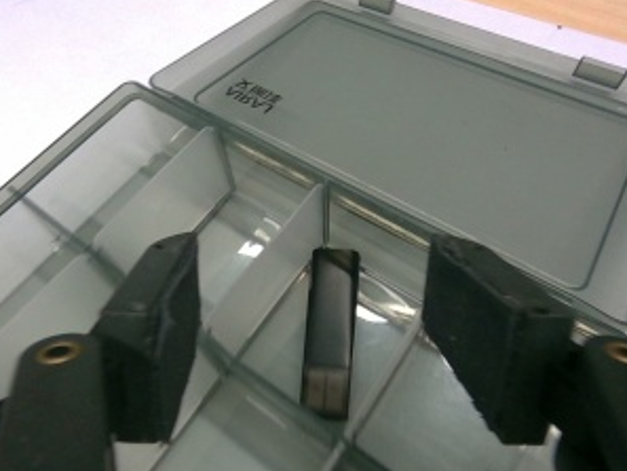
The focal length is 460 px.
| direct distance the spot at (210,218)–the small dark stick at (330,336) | 3.0 inches. |
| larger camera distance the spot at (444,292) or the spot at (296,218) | The spot at (296,218). |
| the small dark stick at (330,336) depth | 6.2 inches. |
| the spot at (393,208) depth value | 6.1 inches. |
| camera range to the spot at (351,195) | 6.2 inches. |
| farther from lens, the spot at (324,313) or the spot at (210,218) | The spot at (210,218). |
